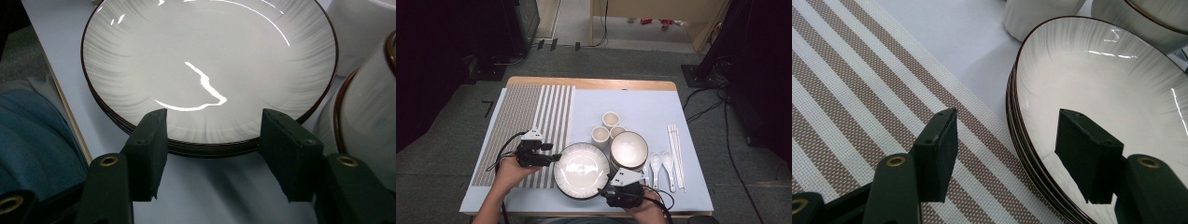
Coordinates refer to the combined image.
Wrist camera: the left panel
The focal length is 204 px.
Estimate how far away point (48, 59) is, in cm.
20.3
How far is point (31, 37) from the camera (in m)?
1.198
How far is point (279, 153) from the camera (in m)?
0.075
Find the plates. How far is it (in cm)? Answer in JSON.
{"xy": [210, 56], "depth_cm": 18.5}
